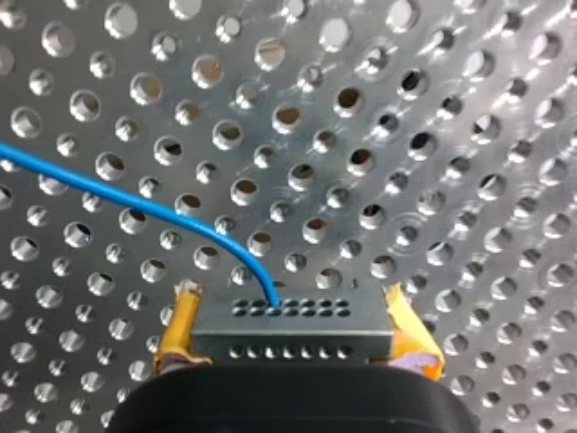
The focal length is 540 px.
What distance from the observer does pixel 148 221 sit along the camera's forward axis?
0.186m

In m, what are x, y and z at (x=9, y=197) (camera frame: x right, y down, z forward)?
(-0.095, -0.006, 0.185)

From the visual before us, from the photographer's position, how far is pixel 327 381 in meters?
0.080

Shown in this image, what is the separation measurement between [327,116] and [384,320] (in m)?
0.080

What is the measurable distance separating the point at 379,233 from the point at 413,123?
39 millimetres

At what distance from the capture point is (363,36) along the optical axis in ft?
0.539

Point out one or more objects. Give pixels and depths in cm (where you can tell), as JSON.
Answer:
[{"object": "small grey connector", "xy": [293, 341], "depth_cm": 11.1}, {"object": "thin blue cable", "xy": [76, 181]}]

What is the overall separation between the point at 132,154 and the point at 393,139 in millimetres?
85

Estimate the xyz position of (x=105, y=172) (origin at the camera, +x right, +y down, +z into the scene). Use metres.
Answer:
(-0.061, -0.015, 0.180)

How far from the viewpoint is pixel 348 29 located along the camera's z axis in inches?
6.43

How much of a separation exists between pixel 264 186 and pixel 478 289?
0.087m

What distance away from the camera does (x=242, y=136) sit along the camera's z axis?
0.175 m

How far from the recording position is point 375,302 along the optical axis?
0.121 metres

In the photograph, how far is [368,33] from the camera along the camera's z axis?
164mm

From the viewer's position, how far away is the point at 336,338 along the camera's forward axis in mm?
110

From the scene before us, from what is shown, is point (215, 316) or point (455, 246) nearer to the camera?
point (215, 316)

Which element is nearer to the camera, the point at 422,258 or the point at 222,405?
the point at 222,405

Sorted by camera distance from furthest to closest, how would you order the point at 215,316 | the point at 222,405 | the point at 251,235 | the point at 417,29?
the point at 251,235, the point at 417,29, the point at 215,316, the point at 222,405
